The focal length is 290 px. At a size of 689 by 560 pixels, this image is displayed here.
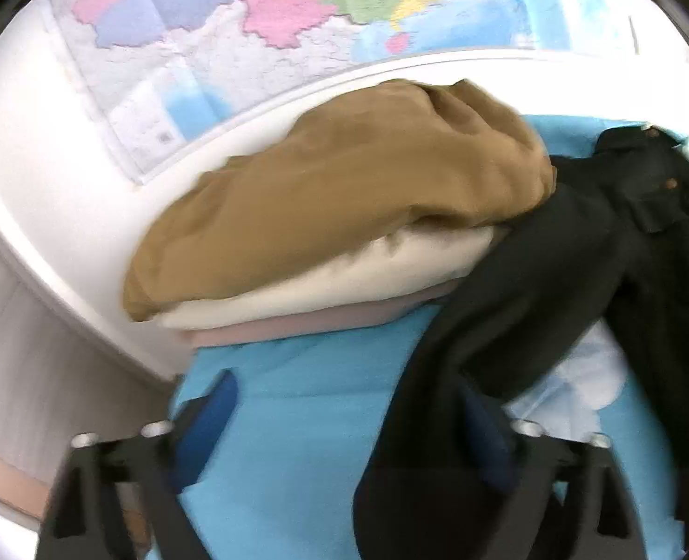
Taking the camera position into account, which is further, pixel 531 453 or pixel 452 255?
pixel 452 255

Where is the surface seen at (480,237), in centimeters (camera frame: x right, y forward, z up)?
(10.2, 19.7, 3.2)

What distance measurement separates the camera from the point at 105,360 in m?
0.982

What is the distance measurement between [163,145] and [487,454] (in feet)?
2.136

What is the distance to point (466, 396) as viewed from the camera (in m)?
0.095

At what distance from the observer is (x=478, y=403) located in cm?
8.6

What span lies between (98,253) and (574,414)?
3.388 feet

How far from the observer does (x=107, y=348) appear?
3.286ft

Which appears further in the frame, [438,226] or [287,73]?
[287,73]

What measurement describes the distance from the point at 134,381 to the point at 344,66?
1571 millimetres

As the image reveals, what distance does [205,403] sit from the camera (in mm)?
83

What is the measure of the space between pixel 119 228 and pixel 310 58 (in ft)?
1.976

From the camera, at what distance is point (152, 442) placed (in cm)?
6.0

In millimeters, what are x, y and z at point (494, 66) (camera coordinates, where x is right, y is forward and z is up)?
(257, 342, 371)

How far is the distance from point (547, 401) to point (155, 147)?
2.337ft

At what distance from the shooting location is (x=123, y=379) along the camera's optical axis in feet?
3.471

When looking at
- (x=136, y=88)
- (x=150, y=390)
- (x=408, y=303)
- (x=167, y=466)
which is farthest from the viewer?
(x=150, y=390)

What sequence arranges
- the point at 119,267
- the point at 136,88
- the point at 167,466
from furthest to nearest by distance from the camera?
the point at 119,267 > the point at 136,88 > the point at 167,466

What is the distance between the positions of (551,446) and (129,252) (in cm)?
88.5

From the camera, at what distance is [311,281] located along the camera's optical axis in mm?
222

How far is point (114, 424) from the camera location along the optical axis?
0.917m

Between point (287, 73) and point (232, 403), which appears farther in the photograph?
point (287, 73)

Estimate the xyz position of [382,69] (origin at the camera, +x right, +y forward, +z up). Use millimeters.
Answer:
(59, 358, 329)
